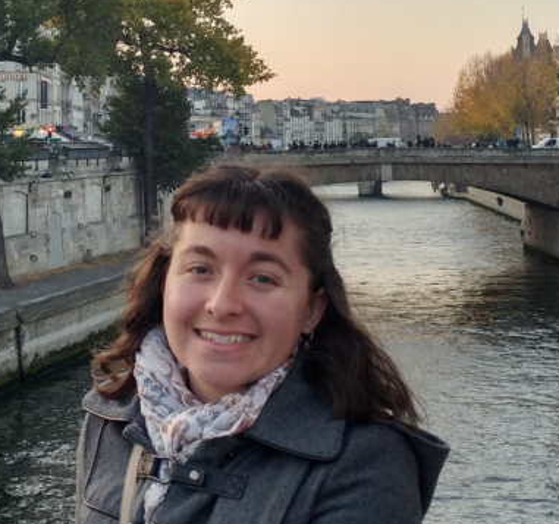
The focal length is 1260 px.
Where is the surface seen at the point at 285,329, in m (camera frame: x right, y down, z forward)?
(0.01, 0.12, 2.26)

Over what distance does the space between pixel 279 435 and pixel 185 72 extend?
36387mm

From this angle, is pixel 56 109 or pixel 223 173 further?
pixel 56 109

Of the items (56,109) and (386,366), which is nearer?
(386,366)

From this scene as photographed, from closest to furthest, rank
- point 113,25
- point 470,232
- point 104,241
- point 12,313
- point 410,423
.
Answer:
point 410,423 → point 12,313 → point 113,25 → point 104,241 → point 470,232

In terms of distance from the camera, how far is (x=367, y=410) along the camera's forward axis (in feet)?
6.87

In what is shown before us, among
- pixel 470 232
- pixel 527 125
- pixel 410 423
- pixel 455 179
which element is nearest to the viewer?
pixel 410 423

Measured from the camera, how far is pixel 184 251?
2.32 m

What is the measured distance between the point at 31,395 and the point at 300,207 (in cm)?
2180

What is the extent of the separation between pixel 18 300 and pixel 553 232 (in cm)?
2427

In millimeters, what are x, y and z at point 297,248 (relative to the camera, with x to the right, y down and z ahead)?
(32, -24, 2301)

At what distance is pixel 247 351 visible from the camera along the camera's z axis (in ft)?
7.34

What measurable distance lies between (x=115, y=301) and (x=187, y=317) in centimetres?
2845

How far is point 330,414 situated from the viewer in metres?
2.09

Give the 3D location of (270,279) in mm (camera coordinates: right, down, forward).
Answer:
(-16, 32, 2282)

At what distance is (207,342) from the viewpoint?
2253 mm

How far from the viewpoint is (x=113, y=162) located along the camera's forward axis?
127 feet

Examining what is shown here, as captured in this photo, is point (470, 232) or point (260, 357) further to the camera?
point (470, 232)

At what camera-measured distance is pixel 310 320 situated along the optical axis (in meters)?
2.35

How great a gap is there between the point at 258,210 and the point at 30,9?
1041 inches

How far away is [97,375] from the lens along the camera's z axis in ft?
8.36

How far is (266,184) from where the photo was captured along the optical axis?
7.53 ft

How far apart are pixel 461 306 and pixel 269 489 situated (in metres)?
31.5
